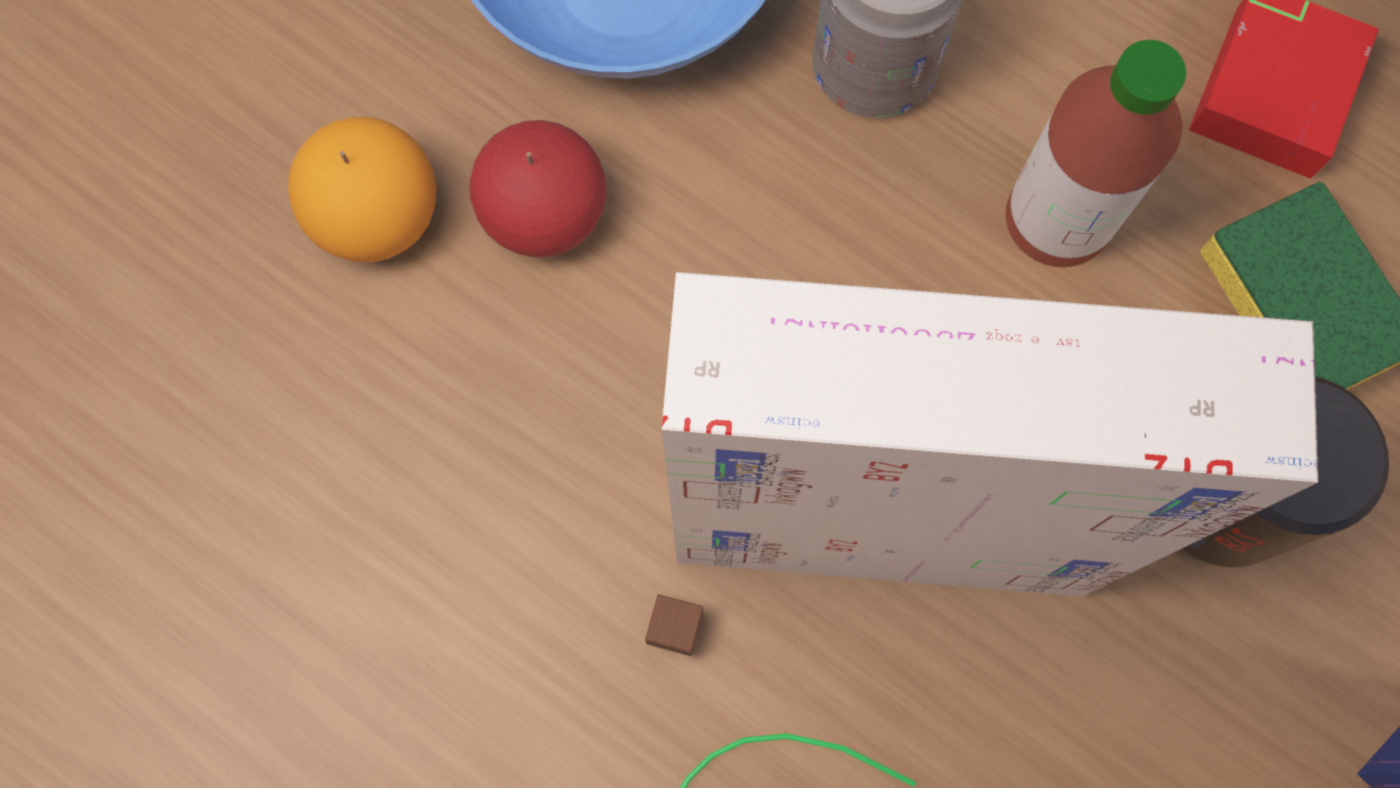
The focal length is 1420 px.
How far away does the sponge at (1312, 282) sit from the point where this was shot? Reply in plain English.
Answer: Its depth is about 29.3 inches.
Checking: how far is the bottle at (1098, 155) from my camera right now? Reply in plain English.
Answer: It's 25.9 inches away.
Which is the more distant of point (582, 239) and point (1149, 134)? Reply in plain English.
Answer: Point (582, 239), by depth.
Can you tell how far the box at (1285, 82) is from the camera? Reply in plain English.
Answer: Approximately 30.5 inches.
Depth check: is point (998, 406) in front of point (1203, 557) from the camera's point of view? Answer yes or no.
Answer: Yes
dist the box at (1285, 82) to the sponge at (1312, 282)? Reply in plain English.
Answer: Estimated: 4.5 inches.
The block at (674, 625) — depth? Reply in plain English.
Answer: 27.7 inches, roughly.
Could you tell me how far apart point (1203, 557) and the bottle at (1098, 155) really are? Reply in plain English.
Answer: 8.5 inches or so.
